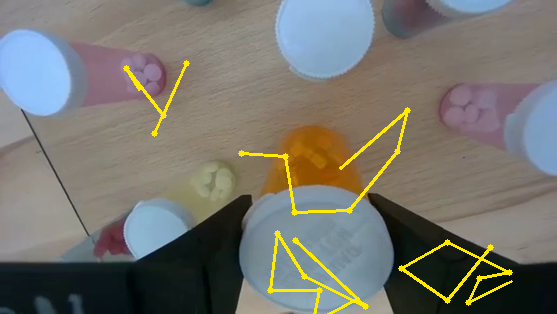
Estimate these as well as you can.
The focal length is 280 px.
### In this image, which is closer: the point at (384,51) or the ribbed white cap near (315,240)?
ribbed white cap near (315,240)

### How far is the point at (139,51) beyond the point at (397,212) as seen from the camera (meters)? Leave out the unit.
0.058

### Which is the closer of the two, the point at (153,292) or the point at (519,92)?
point at (153,292)

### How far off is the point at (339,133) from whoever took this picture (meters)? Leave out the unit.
0.144

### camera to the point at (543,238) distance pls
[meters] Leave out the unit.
0.190

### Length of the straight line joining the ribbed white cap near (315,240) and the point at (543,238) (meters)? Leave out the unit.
0.205

